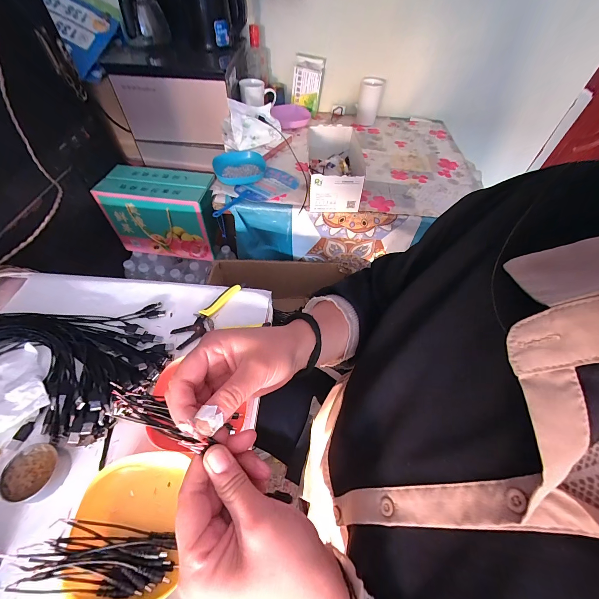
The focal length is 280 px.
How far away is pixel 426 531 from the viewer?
0.636 feet

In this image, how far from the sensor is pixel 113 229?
0.913 m

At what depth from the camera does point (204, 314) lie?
51.4 cm

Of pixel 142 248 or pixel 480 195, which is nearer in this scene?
pixel 480 195

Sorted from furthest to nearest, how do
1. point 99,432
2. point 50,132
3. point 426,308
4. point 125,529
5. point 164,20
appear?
point 164,20 → point 50,132 → point 99,432 → point 125,529 → point 426,308

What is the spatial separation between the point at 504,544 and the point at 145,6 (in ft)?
3.756

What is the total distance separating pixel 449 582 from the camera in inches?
6.81

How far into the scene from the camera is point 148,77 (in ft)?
2.286

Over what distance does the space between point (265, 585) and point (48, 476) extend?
14.68 inches

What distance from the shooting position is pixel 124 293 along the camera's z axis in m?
0.548

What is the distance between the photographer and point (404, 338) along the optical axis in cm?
25.2

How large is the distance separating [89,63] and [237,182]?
56.0 cm

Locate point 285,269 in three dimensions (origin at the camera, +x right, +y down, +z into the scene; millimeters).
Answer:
(-43, -92, 856)

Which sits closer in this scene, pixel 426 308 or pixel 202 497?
pixel 202 497

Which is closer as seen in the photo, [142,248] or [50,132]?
[50,132]

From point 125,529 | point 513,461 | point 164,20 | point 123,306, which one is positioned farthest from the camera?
point 164,20

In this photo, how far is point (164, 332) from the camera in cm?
49.8

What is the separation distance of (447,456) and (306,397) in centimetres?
28.3

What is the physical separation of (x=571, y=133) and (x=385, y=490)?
1.732 meters

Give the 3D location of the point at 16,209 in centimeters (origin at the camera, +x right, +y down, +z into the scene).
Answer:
(-62.9, -20.0, 62.4)

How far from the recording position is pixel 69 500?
0.354 m

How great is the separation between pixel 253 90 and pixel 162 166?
1.225 ft

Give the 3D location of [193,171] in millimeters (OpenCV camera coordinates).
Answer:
(-348, -420, 921)
